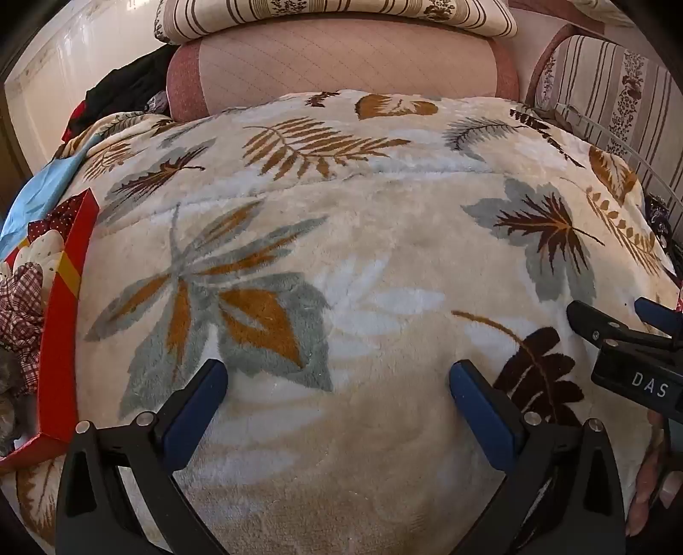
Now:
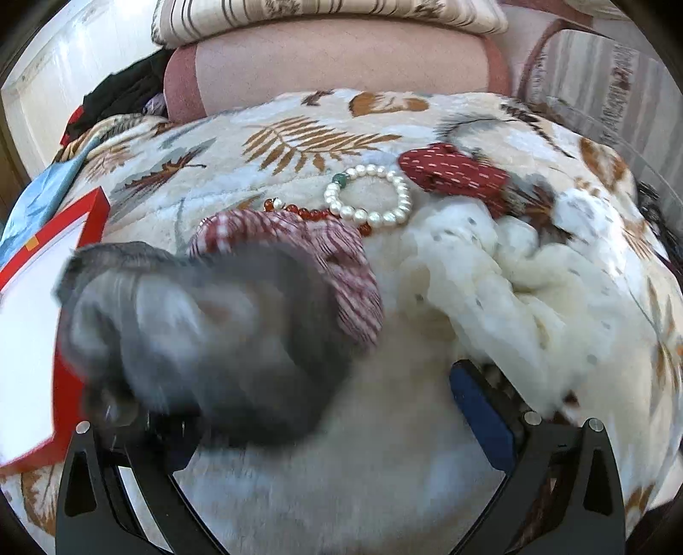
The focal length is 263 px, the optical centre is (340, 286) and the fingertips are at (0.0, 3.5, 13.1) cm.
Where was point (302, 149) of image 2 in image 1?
[305, 152]
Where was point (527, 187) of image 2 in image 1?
[538, 198]
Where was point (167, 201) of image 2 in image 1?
[163, 205]
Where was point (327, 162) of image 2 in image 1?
[332, 168]
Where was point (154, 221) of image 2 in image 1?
[148, 227]
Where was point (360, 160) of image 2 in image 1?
[367, 166]
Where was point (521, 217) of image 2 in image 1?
[532, 230]
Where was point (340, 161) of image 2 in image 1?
[345, 166]
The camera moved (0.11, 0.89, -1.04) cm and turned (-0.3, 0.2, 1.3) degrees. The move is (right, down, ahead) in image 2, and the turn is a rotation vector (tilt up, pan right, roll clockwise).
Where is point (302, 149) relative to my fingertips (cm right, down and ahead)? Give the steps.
Same point in image 1: (305, 152)
Lens distortion: too large to triangulate
Depth ≈ 22.5 cm
Right of the camera ≈ -3.6 cm
Down from the camera ≈ -13.1 cm
Offset = (right, down, depth) - fingertips = (-3.6, -13.1, 22.5) - (0.0, 3.5, 13.1) = (-3.6, -16.6, 9.4) cm
Would the fingertips close on that exact spot? no
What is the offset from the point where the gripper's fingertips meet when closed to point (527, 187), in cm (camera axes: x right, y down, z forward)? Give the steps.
Same point in image 1: (538, 198)
Lens distortion: too large to triangulate
Depth ≈ 19.5 cm
Right of the camera ≈ 18.3 cm
Down from the camera ≈ -9.7 cm
Offset = (right, down, depth) - fingertips = (18.3, -9.7, 19.5) - (0.0, 3.5, 13.1) = (18.3, -13.2, 6.4) cm
Would the fingertips close on that exact spot? no
